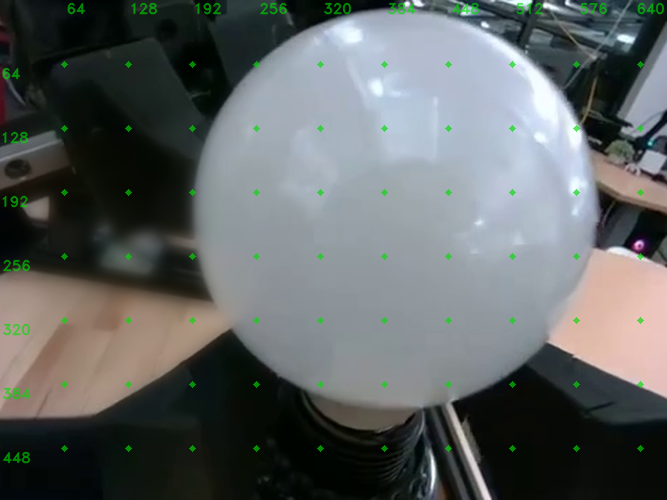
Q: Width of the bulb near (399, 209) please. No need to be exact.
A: 6 centimeters.
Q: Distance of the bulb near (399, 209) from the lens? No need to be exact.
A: 6 centimeters.
